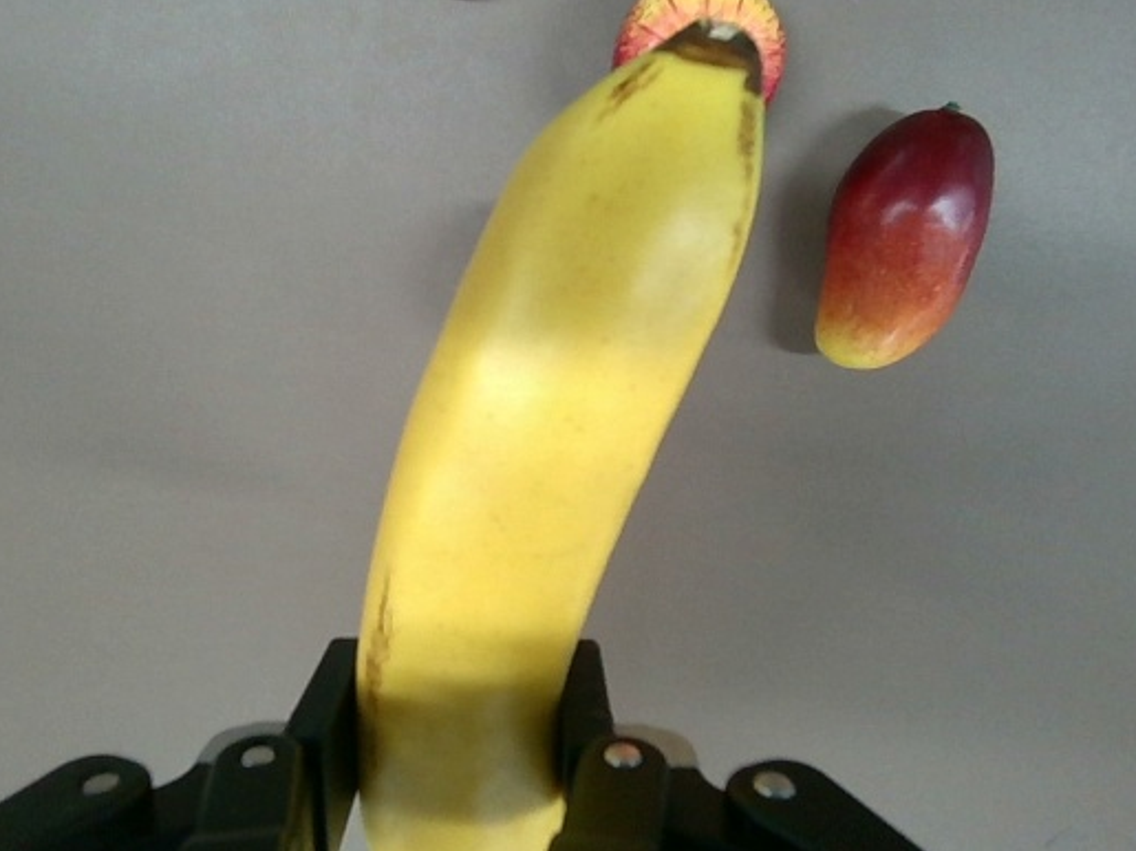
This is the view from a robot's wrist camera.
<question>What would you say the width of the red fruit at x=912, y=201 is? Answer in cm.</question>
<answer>Approx. 6.3 centimetres</answer>
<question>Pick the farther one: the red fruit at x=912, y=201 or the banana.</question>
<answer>The red fruit</answer>
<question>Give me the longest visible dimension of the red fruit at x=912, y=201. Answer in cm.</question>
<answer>Approx. 11.3 centimetres</answer>
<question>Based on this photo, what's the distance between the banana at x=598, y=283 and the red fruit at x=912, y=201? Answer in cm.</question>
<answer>Approx. 31.0 centimetres</answer>
